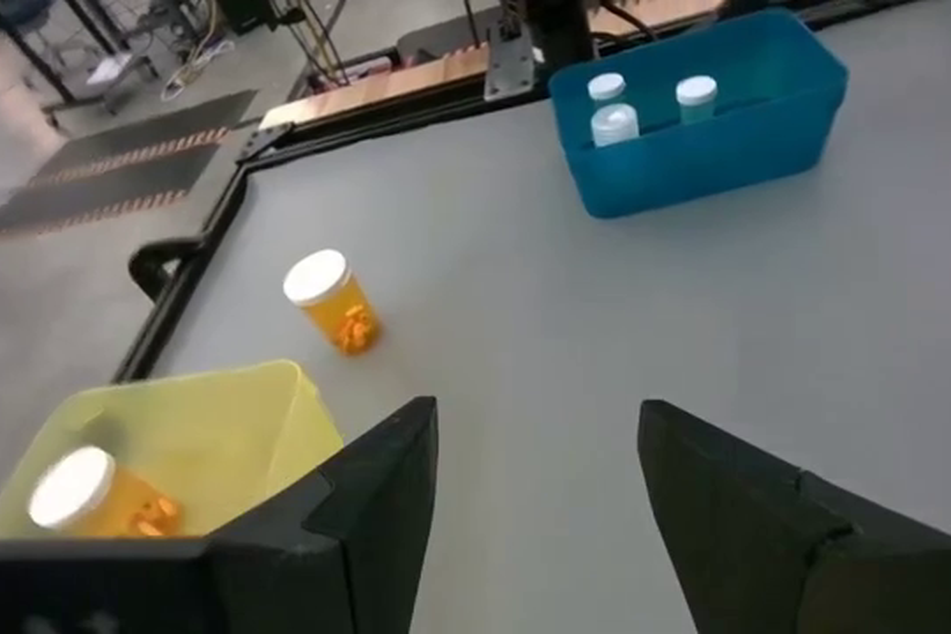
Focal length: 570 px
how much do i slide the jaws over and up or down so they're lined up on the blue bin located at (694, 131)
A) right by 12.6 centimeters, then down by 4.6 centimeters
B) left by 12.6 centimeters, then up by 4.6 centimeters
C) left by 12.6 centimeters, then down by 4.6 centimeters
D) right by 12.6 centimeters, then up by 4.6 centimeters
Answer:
D)
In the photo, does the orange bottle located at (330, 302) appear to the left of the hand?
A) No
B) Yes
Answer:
B)
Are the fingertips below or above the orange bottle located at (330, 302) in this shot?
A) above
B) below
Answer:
B)
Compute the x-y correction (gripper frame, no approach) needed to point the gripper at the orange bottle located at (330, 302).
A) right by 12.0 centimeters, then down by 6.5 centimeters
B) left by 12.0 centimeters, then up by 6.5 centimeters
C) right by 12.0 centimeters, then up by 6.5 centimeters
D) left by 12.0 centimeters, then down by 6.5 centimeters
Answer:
D)
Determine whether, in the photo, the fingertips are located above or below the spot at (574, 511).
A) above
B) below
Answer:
A)
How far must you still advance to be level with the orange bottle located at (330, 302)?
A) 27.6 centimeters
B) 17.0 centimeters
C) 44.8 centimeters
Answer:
A)
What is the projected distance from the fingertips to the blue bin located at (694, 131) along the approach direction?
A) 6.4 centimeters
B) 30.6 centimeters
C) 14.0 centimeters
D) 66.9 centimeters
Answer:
B)
